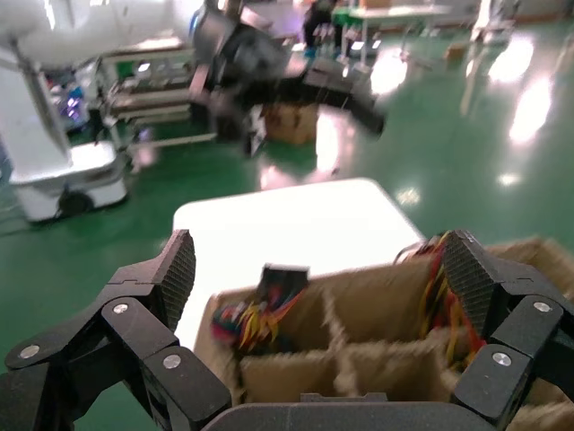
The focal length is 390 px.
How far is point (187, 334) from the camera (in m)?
0.722
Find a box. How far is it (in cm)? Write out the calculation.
Location: (291, 118)
Opposite edges: (265, 123), (315, 125)
Size in the image = sqrt((315 - 265)^2 + (125 - 123)^2) = 50 px
True size ≈ 42.8 cm
Distance = focal length * true size / size in the image = 390 * 42.8 / 50 = 333.8 cm
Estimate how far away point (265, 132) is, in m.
3.389
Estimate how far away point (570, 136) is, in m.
3.186
